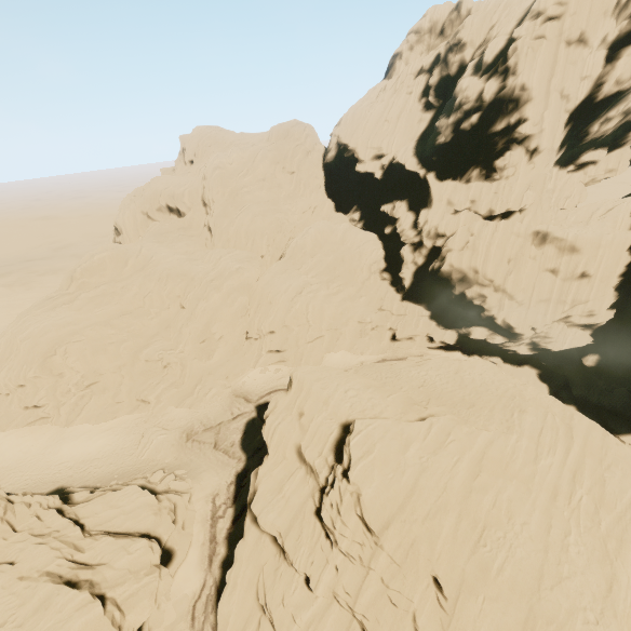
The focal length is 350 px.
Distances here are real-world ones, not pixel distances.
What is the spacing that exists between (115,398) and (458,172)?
1866 inches

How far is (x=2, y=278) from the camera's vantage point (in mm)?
70778

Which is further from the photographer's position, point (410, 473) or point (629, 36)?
point (629, 36)

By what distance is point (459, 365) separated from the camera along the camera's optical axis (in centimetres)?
3318

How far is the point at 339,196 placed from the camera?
6045 cm

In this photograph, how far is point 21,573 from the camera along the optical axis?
16.2 m

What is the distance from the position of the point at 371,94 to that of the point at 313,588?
63237 mm

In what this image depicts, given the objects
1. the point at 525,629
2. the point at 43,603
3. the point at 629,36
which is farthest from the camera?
the point at 629,36

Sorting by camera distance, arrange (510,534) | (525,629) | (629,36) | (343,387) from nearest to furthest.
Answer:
1. (525,629)
2. (510,534)
3. (343,387)
4. (629,36)

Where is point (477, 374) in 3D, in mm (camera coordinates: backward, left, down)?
(-30652, -14457, 5256)

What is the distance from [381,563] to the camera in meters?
17.7

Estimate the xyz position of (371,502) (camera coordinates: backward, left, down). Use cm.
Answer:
(-1761, -285, 957)

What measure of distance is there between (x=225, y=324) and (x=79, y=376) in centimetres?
1618

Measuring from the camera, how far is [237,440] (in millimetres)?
35508

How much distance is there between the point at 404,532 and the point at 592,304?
33308 mm

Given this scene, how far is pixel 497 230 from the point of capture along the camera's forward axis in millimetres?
36537

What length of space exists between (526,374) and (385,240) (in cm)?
2628

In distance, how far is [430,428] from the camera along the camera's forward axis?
2081cm

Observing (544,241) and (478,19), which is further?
(478,19)

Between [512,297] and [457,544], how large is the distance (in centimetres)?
2914

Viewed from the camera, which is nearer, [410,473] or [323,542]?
[410,473]

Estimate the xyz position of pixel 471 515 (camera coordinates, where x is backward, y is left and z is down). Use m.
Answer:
(-18.15, -8.27, 10.60)

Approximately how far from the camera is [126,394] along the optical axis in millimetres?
39828
